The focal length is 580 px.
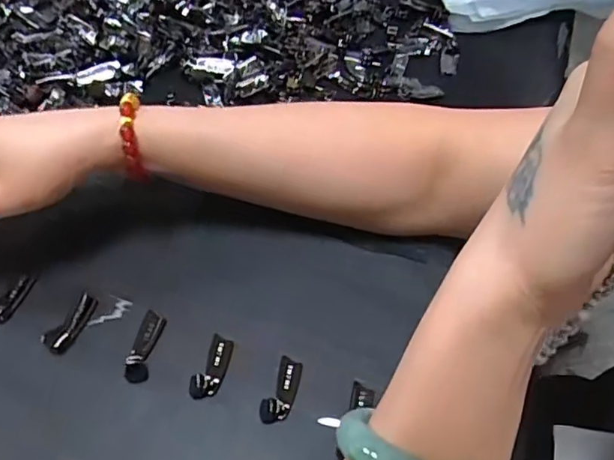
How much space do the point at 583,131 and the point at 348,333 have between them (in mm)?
214

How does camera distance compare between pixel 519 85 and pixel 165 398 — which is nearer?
pixel 165 398

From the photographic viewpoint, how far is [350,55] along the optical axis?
481mm

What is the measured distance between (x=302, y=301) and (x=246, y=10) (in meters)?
0.26

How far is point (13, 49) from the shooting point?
474 mm

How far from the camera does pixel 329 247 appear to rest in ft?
1.23

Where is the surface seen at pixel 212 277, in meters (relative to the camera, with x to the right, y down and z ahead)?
(-0.057, 0.029, 0.360)

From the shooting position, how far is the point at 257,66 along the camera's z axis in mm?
464

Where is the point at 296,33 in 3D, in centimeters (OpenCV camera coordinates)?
(-0.8, -16.2, 48.4)

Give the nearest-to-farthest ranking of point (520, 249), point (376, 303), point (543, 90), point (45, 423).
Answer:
1. point (520, 249)
2. point (45, 423)
3. point (376, 303)
4. point (543, 90)

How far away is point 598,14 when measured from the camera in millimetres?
552

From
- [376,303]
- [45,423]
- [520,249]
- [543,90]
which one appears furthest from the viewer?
[543,90]

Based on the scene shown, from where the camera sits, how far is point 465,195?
0.34 m

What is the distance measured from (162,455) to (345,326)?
0.12 meters

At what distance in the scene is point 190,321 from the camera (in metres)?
0.34

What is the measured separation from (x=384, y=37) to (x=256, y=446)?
1.137 feet

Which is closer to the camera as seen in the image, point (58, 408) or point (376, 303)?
point (58, 408)

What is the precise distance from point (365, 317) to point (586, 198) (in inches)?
8.18

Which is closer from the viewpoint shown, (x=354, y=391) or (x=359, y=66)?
(x=354, y=391)

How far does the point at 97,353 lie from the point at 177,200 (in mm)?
108

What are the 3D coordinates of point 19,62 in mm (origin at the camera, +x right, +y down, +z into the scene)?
(-221, -129, 465)

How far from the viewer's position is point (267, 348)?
335mm

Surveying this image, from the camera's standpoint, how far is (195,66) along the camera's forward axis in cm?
46.6
